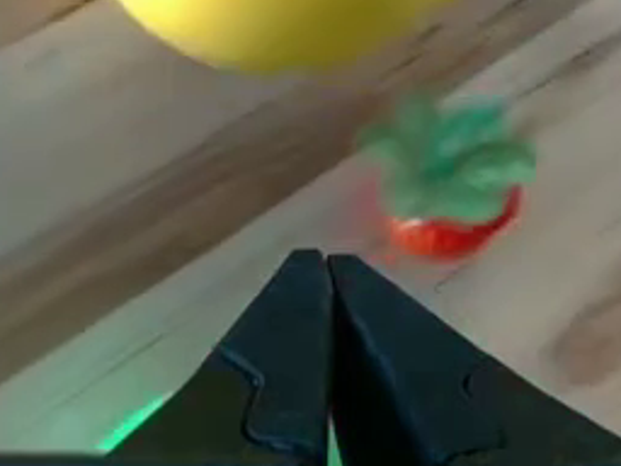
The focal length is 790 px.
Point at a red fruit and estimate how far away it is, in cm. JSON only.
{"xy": [430, 236], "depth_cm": 13.5}
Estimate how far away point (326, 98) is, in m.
0.137
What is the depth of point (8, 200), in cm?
11.7
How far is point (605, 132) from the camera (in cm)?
16.4
